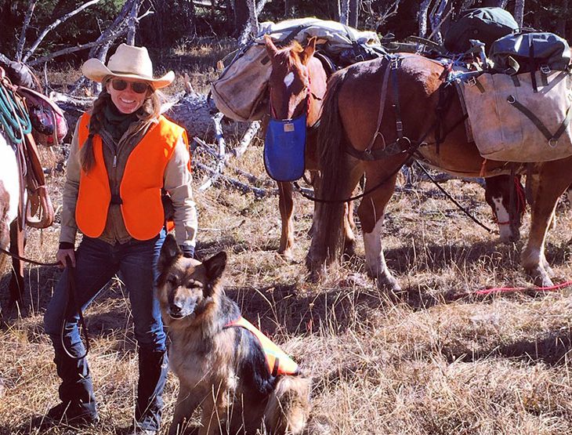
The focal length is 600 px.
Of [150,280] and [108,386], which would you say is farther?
[108,386]

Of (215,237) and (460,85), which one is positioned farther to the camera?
(215,237)

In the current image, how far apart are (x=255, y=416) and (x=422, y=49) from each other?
5.31 metres

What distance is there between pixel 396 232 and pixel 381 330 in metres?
2.86

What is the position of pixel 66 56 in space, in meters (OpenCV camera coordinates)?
(-6.34, -4.66, 17.41)

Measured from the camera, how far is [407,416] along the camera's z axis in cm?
345

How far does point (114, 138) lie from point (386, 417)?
2.21 m

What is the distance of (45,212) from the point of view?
16.9 feet

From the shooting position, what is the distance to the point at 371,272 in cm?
582

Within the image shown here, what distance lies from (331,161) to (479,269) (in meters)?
1.79

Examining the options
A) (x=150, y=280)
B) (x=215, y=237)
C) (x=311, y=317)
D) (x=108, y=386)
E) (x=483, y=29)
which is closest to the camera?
(x=150, y=280)

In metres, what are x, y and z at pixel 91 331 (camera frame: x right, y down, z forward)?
(-1.64, 0.96, 5.07)

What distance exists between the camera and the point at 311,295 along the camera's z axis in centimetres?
558

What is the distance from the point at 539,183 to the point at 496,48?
1.38 meters

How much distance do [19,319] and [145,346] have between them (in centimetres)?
219

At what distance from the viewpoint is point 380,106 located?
5.44 meters

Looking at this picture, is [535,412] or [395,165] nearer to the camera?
[535,412]

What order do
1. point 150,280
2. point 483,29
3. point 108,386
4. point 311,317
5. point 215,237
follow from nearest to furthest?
point 150,280
point 108,386
point 311,317
point 483,29
point 215,237

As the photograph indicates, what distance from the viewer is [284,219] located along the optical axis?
22.0 feet

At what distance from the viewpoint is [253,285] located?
5918 mm

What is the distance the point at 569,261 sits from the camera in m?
6.17

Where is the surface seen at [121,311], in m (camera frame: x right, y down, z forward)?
(-1.49, 0.85, 5.44)

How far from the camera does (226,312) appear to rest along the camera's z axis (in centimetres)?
336
